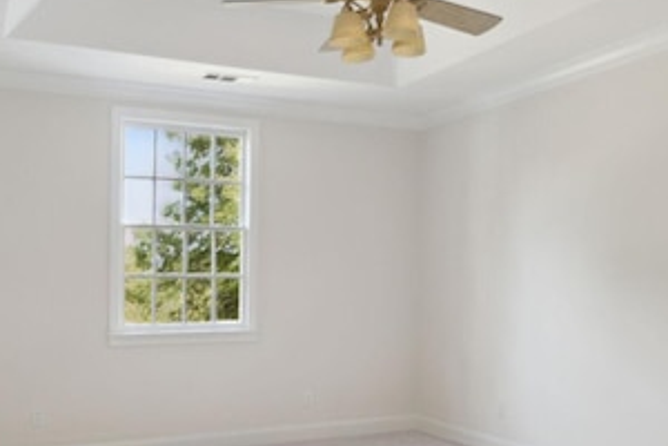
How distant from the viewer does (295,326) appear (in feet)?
18.7

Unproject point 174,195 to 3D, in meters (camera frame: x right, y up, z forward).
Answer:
(-1.15, 0.19, 5.37)

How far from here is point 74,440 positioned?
4.75 meters

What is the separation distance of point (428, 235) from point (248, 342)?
5.67ft

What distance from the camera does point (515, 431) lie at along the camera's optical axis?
5245mm

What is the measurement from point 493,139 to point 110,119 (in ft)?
8.80

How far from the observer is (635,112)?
460cm

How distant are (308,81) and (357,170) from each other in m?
1.17

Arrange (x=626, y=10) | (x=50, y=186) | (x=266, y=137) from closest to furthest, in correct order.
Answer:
(x=626, y=10)
(x=50, y=186)
(x=266, y=137)

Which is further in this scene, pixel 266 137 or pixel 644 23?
pixel 266 137

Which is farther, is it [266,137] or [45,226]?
[266,137]

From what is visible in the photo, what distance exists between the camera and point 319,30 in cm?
503

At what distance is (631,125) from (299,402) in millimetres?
2912

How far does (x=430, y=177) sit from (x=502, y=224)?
0.92 meters

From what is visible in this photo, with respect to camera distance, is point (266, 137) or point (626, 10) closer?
point (626, 10)

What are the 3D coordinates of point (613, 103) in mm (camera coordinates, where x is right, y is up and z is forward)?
(1612, 676, 4742)

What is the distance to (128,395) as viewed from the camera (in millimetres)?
4961

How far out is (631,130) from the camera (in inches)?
182

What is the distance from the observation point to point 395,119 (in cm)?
616

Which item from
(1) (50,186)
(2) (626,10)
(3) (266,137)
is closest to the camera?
(2) (626,10)

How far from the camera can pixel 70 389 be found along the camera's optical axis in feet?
15.6

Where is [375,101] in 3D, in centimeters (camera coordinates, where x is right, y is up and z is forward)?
(28, 87, 569)

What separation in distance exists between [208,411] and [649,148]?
3.26 meters
